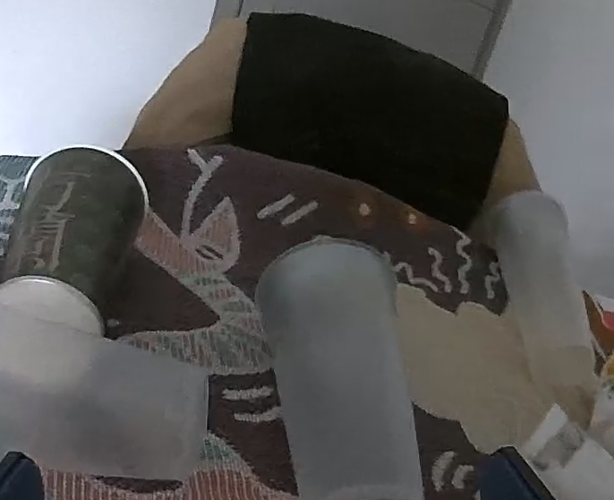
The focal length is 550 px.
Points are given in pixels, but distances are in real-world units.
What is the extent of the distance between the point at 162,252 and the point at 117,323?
9.2 cm

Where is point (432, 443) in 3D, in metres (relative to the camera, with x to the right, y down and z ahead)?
(0.079, 0.116, 0.317)

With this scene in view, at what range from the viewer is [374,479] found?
0.22 m

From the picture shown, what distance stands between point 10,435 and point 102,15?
153.9cm

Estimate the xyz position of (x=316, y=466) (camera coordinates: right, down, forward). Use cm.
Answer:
(0.5, 9.6, 23.3)

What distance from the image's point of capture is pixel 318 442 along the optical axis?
0.789 ft

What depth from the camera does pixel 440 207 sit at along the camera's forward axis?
58.6 centimetres

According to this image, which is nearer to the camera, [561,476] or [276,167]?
[561,476]

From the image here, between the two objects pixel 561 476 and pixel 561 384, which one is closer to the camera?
pixel 561 476

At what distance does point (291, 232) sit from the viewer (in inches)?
18.19

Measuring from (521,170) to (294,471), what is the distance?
0.48m

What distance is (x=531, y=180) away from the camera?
61.9 cm

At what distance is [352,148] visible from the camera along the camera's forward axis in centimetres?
57.1

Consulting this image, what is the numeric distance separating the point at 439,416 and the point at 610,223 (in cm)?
103.1

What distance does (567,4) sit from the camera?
1.34m

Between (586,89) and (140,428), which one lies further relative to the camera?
(586,89)

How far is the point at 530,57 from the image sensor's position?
1.50 metres

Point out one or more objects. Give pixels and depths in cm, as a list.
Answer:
- frosted cup (19,381): 19.5 cm
- dark cup (72,237): 27.1 cm
